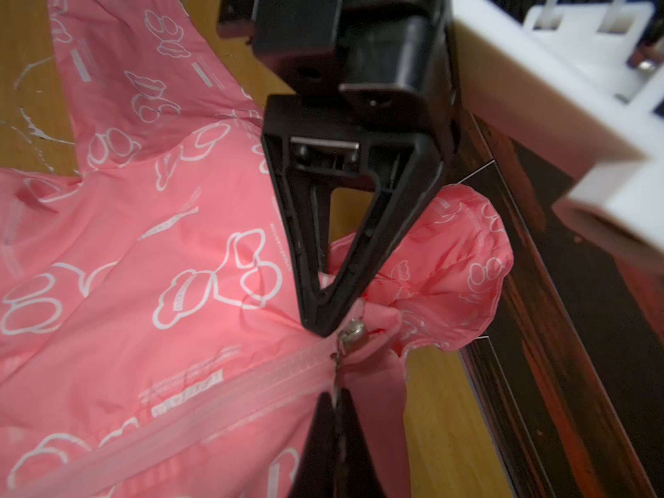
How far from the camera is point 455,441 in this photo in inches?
15.35

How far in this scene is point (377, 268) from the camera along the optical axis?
11.2cm

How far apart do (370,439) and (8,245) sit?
0.231m

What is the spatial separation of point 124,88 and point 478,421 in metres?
0.602

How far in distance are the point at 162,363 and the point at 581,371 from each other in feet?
1.514

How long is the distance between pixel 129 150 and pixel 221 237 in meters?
0.141

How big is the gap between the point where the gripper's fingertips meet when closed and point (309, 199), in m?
0.076

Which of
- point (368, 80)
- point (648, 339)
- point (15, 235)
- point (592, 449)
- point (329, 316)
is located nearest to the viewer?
point (368, 80)

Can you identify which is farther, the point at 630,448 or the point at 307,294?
the point at 630,448

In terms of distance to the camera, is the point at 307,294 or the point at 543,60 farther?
the point at 307,294

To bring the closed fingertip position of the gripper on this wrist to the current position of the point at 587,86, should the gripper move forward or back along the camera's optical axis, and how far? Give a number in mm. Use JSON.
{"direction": "back", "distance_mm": 19}

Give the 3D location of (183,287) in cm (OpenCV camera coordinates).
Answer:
(-7.4, 1.8, 13.5)

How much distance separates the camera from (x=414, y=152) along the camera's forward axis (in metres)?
0.091

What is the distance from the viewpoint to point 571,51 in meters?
0.088

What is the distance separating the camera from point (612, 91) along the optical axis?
8.3cm

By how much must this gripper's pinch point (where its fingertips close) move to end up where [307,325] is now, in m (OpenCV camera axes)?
(-0.007, -0.020, 0.024)

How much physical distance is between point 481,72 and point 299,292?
97 millimetres

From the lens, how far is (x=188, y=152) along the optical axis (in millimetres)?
173

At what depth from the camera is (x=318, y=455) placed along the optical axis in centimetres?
6.7

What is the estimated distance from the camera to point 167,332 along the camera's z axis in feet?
0.408

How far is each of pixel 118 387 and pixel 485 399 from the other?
49.7cm

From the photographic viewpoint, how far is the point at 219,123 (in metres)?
0.166

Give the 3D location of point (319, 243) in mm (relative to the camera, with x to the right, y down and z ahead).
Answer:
(-6, -2, 124)

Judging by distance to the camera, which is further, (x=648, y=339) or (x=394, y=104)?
(x=648, y=339)

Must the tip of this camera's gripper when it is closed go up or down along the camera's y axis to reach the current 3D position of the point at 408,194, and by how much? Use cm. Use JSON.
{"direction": "up", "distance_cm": 6.8}

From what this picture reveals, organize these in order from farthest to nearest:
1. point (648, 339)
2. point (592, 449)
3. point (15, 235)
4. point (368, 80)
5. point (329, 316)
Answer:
point (592, 449) > point (648, 339) > point (15, 235) > point (329, 316) > point (368, 80)

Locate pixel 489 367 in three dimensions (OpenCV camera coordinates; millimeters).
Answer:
(241, 171, 442)
